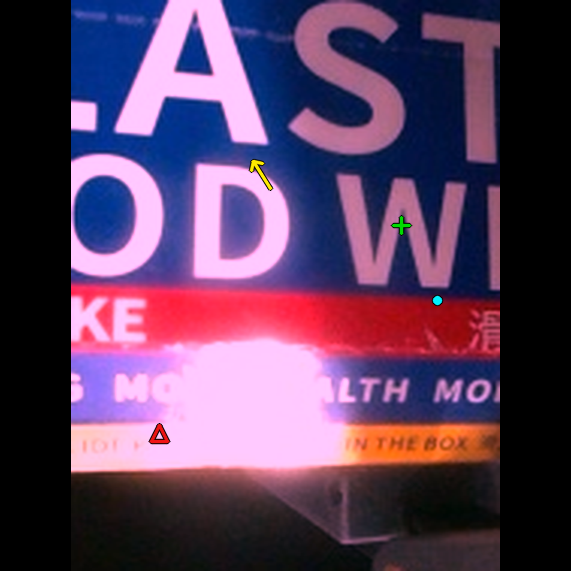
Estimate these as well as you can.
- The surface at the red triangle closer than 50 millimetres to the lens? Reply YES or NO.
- NO
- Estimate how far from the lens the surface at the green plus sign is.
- It's 69 millimetres away.
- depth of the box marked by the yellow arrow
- Approximately 64 millimetres.
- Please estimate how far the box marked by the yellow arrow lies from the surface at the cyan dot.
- It comes to 24 millimetres.
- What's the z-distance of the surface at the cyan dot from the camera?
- The surface at the cyan dot sits about 70 millimetres away.
